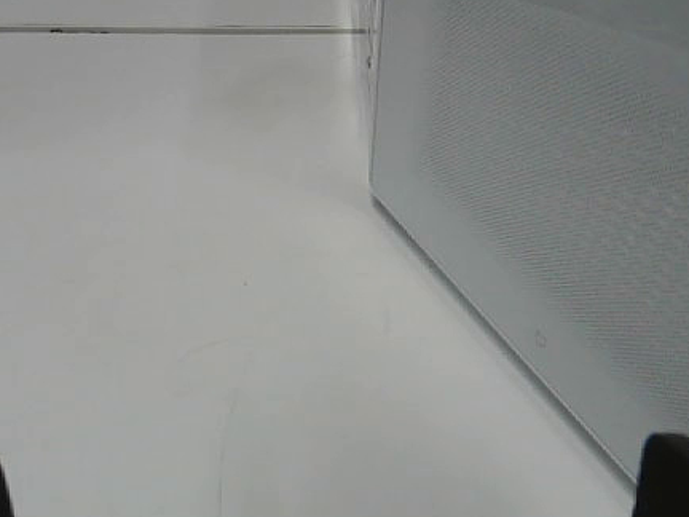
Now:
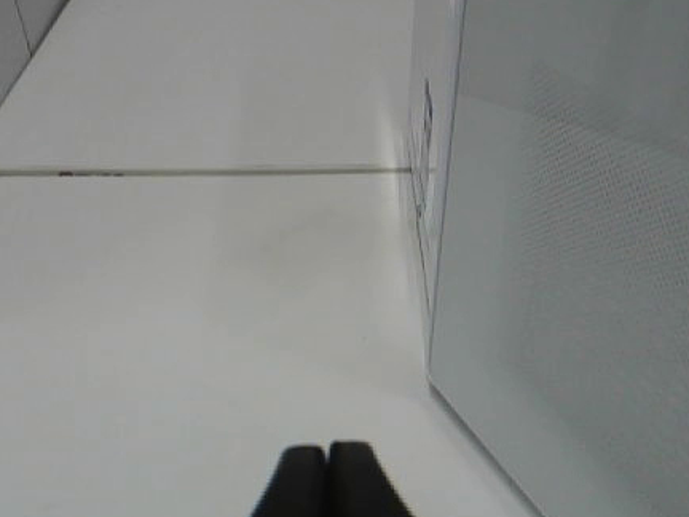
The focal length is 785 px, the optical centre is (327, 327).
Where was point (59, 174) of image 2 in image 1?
[51, 31]
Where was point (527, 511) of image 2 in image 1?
[440, 285]
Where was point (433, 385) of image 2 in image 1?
[373, 196]
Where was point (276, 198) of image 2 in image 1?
[246, 54]
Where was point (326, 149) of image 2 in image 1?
[290, 11]
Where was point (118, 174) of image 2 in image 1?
[104, 32]
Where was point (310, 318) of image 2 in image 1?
[276, 151]
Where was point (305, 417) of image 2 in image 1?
[272, 223]
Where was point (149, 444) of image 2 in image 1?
[148, 242]
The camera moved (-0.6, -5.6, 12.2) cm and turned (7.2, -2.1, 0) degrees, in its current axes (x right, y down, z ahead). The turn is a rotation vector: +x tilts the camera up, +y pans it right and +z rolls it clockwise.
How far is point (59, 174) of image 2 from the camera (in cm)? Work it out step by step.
Match in image 1: (51, 31)
Lens distortion: small
Without the rotation = (51, 31) rotated by (-7.2, 2.1, 0) degrees = (93, 142)
Shift in x = 93 − 59 = 34 px
Pixels from centre = 93 − 327 = -234 px
Depth = (focal length × move right − pixels from centre × move ahead) / shift = (785 × (-0.6) − (-234) × 12.2) / 34 = (-471 − (-2854.8)) / 34 = 2383.8 / 34 = 70.1 cm
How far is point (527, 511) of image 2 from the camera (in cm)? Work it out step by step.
Match in image 1: (440, 285)
Lens distortion: small
Without the rotation = (440, 285) rotated by (-7.2, 2.1, 0) degrees = (470, 384)
Shift in y = 384 − 511 = -127 px
Pixels from centre = 384 − 327 = 57 px
Depth = (focal length × move down − pixels from centre × move ahead) / shift = (785 × (-5.6) − 57 × 12.2) / (-127) = (-4396 − 695.4) / (-127) = -5091.4 / (-127) = 40.1 cm
